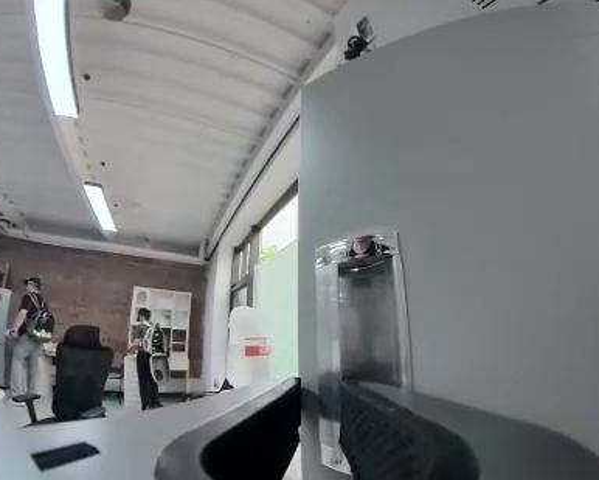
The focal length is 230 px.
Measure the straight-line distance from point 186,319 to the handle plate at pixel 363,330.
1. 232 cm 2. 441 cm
2.

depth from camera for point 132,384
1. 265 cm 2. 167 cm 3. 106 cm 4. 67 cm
1.

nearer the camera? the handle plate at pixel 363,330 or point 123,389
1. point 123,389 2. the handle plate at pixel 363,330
2.

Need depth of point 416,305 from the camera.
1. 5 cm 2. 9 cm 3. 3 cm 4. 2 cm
2.

